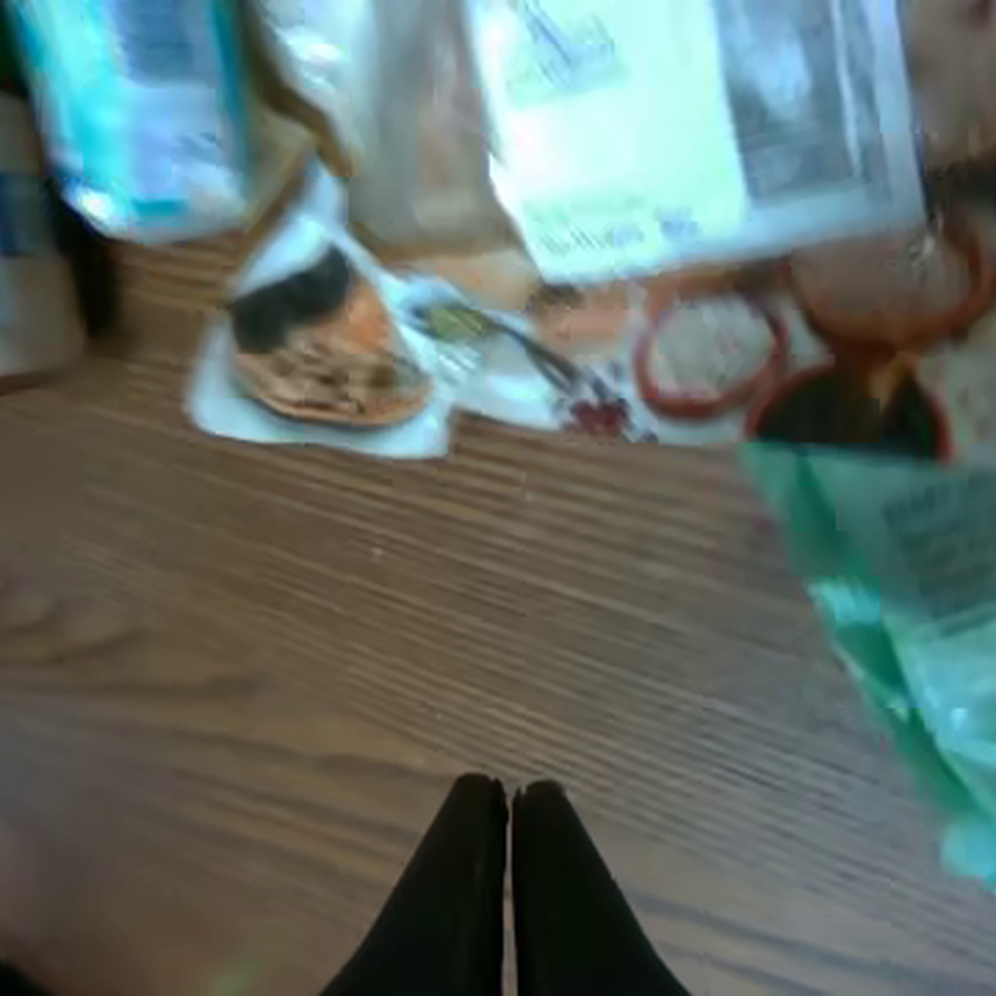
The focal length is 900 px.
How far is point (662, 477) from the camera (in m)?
0.154
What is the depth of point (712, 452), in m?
0.148
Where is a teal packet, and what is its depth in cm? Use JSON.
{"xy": [134, 59], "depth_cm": 13.4}
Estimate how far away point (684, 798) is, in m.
0.171
